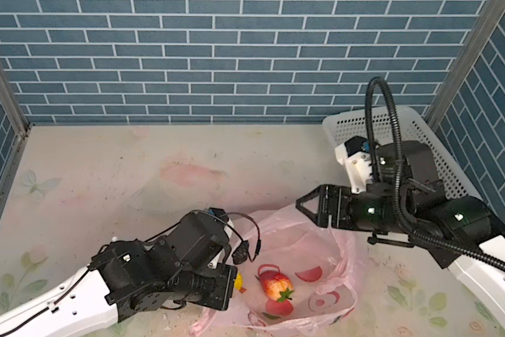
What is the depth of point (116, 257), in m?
0.510
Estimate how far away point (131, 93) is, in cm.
119.4
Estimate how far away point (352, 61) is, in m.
1.117
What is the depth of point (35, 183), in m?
1.107
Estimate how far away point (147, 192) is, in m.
1.098
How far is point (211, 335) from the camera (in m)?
0.866
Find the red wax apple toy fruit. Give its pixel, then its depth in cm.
(276, 286), 88.2 cm
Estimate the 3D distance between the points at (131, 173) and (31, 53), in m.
0.397
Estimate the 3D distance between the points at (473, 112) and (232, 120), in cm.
63.2
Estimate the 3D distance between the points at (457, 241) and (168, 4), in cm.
77.6
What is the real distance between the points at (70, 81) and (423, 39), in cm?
91.8
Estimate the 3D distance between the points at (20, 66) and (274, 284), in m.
0.841
